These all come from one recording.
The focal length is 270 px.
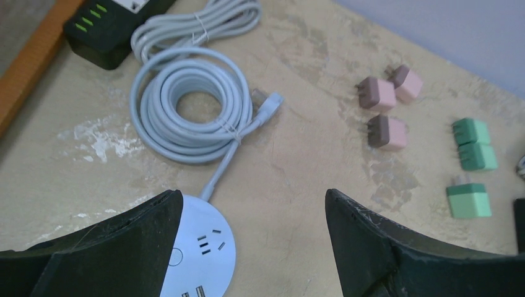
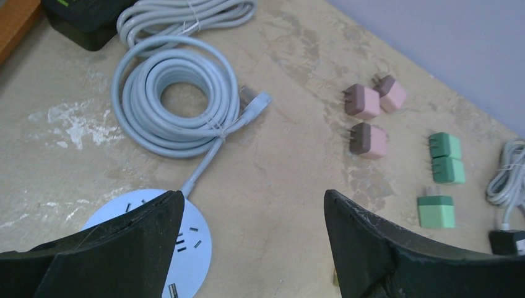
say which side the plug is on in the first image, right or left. left
